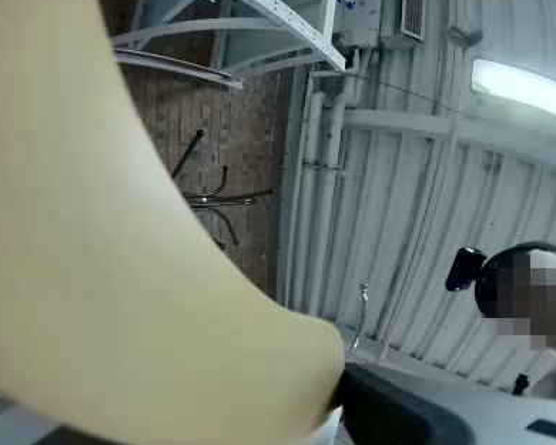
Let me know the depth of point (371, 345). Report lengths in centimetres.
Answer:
169.1
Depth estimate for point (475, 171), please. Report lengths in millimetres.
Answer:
1096
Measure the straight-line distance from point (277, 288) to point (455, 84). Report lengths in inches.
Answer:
88.2
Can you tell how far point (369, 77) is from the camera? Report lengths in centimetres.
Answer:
148.7
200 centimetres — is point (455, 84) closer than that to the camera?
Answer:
yes
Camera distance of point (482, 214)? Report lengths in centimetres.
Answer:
109.3
